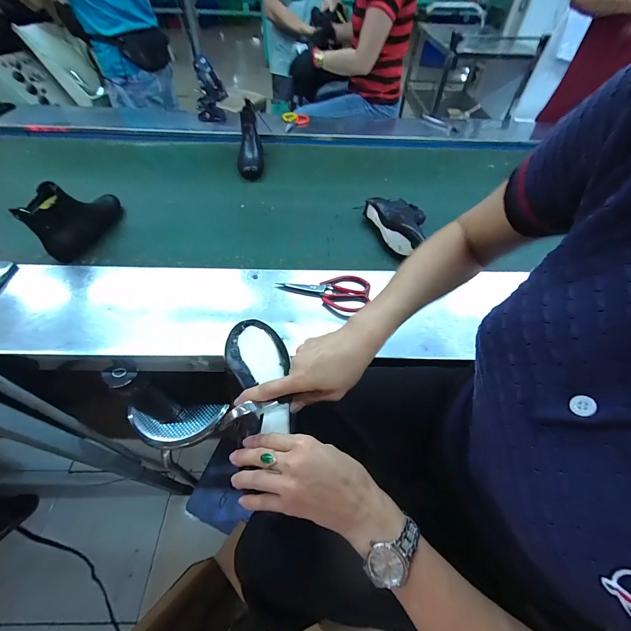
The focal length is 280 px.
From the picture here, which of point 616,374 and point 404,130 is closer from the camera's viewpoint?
point 616,374

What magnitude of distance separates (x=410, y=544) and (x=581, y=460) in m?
0.136

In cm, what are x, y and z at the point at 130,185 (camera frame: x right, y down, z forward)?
(-57.5, -40.6, 88.2)

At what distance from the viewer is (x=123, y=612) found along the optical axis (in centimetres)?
84.8

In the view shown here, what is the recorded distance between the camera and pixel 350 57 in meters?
1.084

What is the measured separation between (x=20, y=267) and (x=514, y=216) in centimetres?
94.1

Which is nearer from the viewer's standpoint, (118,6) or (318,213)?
(318,213)

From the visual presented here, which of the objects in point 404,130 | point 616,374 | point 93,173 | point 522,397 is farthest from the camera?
point 404,130

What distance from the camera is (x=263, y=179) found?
3.216ft

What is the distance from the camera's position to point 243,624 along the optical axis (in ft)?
2.740

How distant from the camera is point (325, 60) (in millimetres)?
1149

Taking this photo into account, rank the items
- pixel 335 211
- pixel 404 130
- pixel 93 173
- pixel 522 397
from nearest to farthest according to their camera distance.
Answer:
pixel 522 397 → pixel 335 211 → pixel 93 173 → pixel 404 130

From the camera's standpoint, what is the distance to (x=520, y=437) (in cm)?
19.7

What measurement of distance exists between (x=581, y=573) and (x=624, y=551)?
0.027 m

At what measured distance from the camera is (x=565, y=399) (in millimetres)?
180

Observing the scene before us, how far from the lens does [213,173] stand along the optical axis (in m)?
0.991

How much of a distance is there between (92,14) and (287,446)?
1824mm

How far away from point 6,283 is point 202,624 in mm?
1032

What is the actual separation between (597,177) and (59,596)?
155.6 centimetres

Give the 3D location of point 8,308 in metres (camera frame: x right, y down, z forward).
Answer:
(-0.625, -0.015, 0.577)

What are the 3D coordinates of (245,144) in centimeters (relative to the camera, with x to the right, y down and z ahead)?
(-23.4, -56.8, 94.0)

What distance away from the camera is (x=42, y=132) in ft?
3.726

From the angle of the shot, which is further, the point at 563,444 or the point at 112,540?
the point at 112,540
